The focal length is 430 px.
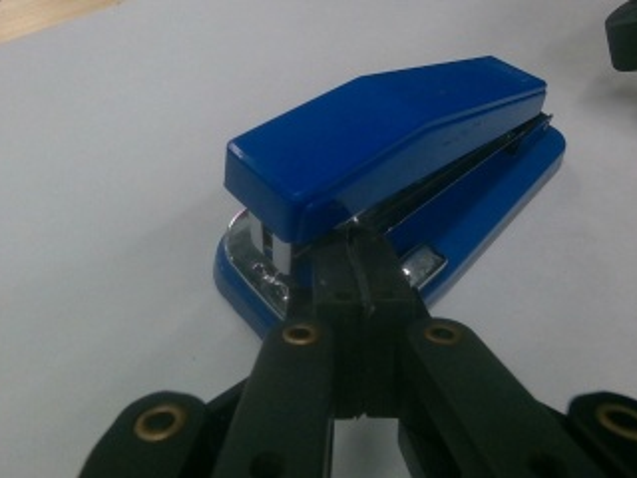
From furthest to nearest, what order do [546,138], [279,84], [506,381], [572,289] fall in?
[279,84]
[546,138]
[572,289]
[506,381]

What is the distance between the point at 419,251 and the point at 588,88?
152 mm

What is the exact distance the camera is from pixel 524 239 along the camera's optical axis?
0.485 feet

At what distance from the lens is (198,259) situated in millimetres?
138

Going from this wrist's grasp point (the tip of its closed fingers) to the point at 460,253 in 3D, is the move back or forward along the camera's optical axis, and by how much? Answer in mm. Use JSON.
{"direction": "forward", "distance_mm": 19}

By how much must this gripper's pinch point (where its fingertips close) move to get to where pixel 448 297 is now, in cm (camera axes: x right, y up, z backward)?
(3.4, -1.0, -2.0)

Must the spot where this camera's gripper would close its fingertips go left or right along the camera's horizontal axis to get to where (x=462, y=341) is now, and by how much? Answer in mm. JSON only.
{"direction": "right", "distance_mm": 16}

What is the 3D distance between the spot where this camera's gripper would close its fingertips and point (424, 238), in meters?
0.03

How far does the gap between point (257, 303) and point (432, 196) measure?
2.23 inches

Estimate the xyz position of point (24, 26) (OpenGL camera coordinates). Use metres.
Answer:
(-0.182, 0.131, -0.259)

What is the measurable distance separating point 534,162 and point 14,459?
7.08 inches

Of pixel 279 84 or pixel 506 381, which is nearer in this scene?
pixel 506 381

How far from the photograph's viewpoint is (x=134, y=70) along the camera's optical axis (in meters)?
0.20

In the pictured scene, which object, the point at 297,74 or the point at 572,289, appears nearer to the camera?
the point at 572,289

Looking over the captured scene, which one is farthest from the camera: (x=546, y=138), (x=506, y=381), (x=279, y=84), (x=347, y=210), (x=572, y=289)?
(x=279, y=84)

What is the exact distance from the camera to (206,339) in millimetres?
122

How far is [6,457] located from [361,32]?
224 mm

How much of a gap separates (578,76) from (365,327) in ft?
0.65

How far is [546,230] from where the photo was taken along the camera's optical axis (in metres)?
0.15

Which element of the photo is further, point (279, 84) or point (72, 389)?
point (279, 84)

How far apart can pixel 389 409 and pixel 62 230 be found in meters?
0.12

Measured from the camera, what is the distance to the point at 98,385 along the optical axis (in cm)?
11.4

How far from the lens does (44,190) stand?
0.15 m

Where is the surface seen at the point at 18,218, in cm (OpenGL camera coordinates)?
(-10.4, 0.7, -14.6)

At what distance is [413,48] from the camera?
0.712 ft

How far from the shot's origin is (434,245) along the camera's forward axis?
12.4 centimetres

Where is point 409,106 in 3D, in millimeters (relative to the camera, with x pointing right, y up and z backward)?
(20, 29, -95)
